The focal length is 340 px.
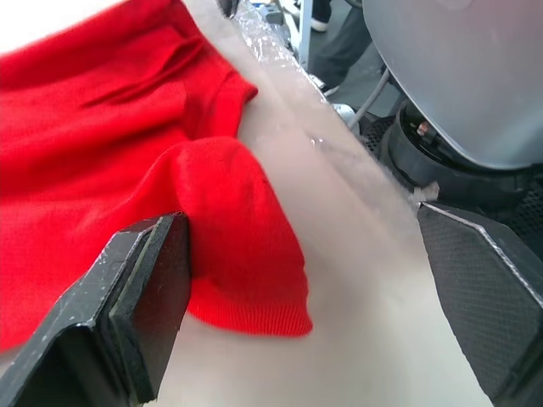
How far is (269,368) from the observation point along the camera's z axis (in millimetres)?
98

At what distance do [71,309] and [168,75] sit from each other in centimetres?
15.8

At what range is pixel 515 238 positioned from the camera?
0.224ft

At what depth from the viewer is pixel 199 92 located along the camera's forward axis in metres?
0.183

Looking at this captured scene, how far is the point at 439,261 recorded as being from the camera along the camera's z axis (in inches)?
3.36

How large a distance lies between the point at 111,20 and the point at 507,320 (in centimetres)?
21.4

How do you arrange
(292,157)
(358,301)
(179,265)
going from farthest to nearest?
(292,157) > (358,301) > (179,265)

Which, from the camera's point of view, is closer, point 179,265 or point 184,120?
point 179,265

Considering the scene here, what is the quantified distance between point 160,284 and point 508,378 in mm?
69

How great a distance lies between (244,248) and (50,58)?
16.4 centimetres

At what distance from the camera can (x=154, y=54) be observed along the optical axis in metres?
0.189

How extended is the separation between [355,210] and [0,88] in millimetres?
195

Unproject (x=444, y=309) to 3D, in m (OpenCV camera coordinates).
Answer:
(0.043, 0.027, 0.083)

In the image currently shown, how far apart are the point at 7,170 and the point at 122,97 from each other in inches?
2.52

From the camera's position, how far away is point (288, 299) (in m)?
0.097

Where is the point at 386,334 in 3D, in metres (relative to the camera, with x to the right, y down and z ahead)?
(0.037, 0.042, 0.106)

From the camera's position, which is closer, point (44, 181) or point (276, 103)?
point (44, 181)

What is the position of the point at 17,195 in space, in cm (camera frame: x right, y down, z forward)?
(-10.6, -0.3, 13.8)

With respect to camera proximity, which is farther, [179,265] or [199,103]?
[199,103]

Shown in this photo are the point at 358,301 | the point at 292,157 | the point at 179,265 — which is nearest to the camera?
the point at 179,265

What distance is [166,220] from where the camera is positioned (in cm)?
7.9

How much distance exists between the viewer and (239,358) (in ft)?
0.323

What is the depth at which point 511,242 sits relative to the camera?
0.067 m
